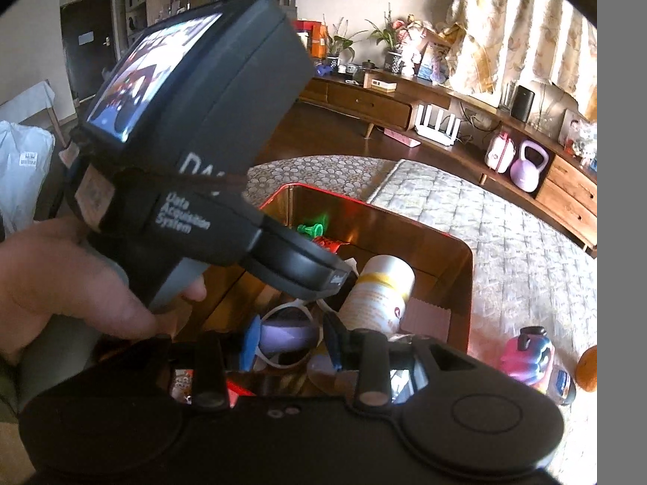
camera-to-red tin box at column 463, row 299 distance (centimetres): 18.2
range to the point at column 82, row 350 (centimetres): 8.3
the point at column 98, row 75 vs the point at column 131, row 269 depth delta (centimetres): 314.9
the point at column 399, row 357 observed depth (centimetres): 8.4
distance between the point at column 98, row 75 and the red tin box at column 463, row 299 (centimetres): 571.8
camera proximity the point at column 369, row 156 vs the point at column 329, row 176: point at column 329, row 176
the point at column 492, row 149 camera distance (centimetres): 110.6
